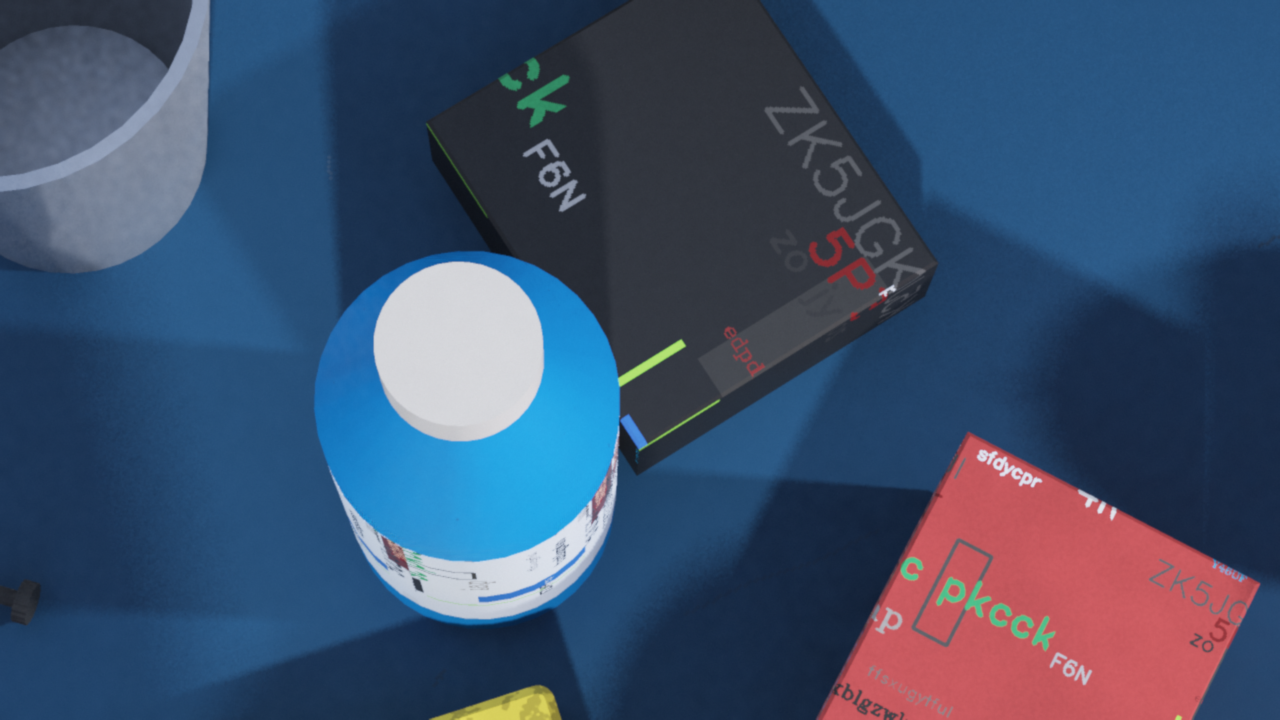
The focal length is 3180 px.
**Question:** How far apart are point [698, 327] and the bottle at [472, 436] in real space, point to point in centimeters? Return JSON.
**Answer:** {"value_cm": 12.3}

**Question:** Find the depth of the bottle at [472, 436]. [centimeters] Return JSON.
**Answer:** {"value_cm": 57.1}

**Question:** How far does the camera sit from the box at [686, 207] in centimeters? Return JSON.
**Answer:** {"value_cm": 69.1}

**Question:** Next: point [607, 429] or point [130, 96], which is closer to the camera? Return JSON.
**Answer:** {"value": "point [607, 429]"}

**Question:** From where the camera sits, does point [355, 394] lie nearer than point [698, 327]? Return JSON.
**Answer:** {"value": true}

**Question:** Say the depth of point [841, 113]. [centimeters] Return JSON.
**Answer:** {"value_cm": 72.8}

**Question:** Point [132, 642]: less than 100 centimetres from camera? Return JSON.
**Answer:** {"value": true}

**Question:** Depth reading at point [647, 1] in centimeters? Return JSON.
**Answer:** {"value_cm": 70.1}

